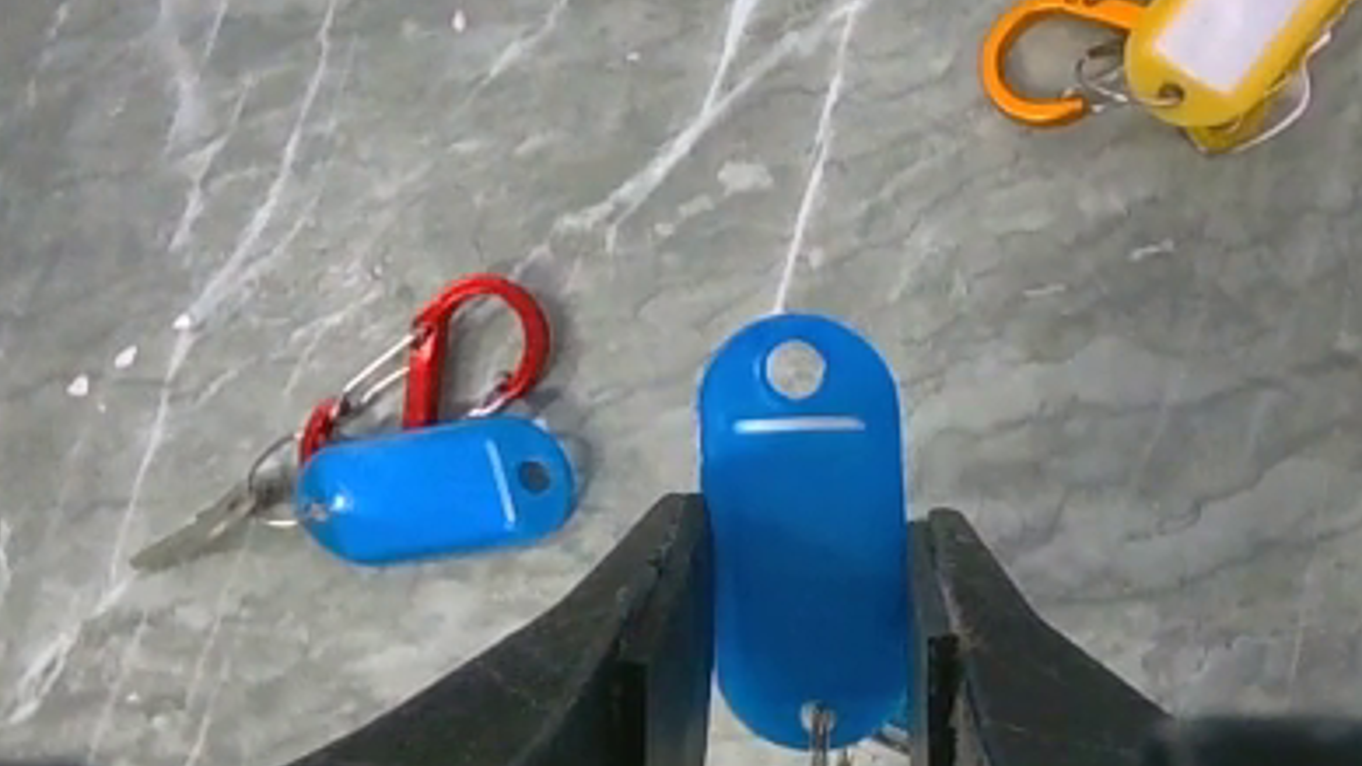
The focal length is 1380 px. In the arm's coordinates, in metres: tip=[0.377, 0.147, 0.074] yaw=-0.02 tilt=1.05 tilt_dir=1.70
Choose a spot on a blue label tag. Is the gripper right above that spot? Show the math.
Blue label tag: at (793, 403)
Where the gripper would land: (841, 523)
Offset right in the image ≈ -0.004 m
Offset up in the image ≈ 0.012 m
Image right, in the arm's axes = (cos(yaw), sin(yaw)) = (cos(-0.02), sin(-0.02)) = (1.000, -0.020)
Image up, in the arm's axes = (-sin(yaw), cos(yaw)) = (0.020, 1.000)
Move = offset right × image right + offset up × image up = -0.004 × (1.000, -0.020) + 0.012 × (0.020, 1.000) = (-0.004, 0.012) m
New position = tip + move = (0.377, 0.147) + (-0.004, 0.012) = (0.373, 0.159) m
Length of the move = √((-0.004)² + 0.012²) = 0.013 m
Lined up (within 0.02 m)? 0.013 < 0.02, so yes
